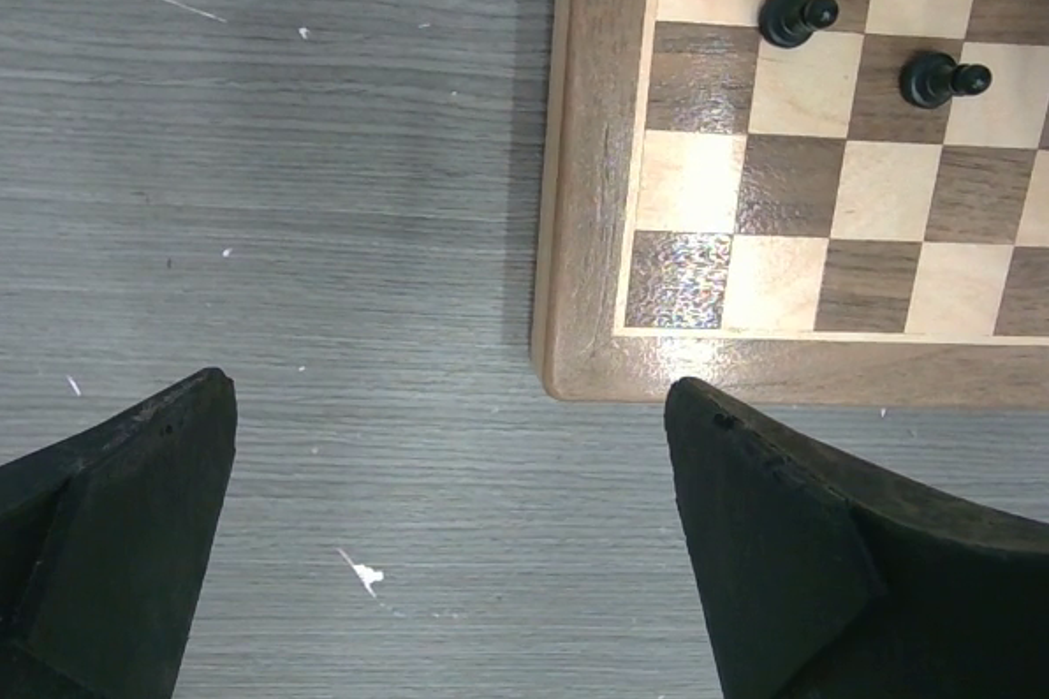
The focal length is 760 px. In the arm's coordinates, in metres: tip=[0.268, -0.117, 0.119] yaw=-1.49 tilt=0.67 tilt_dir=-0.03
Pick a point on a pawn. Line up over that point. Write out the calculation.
Pawn: at (794, 16)
Where the gripper would land: (424, 284)
Gap right in the image ≈ 0.099 m
Gap up in the image ≈ 0.080 m
Image right, in the arm's axes = (cos(yaw), sin(yaw)) = (cos(-1.49), sin(-1.49)) = (0.081, -0.997)
Image up, in the arm's axes = (-sin(yaw), cos(yaw)) = (0.997, 0.081)
Move = gap right × image right + gap up × image up = 0.099 × (0.081, -0.997) + 0.080 × (0.997, 0.081) = (0.088, -0.092) m
New position = tip + move = (0.268, -0.117) + (0.088, -0.092) = (0.356, -0.209) m
Length of the move = √(0.088² + (-0.092)²) = 0.127 m
Lined up before the move (within 0.02 m)? 0.127 ≥ 0.02, so no
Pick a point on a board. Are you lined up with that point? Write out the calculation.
Board: at (826, 245)
Where the gripper would land: (424, 284)
Gap right in the image ≈ 0.122 m
Gap up in the image ≈ 0.016 m
Image right, in the arm's axes = (cos(yaw), sin(yaw)) = (cos(-1.49), sin(-1.49)) = (0.081, -0.997)
Image up, in the arm's axes = (-sin(yaw), cos(yaw)) = (0.997, 0.081)
Move = gap right × image right + gap up × image up = 0.122 × (0.081, -0.997) + 0.016 × (0.997, 0.081) = (0.026, -0.120) m
New position = tip + move = (0.268, -0.117) + (0.026, -0.120) = (0.294, -0.237) m
Length of the move = √(0.026² + (-0.120)²) = 0.123 m
Lined up (within 0.02 m)? 0.123 ≥ 0.02, so no
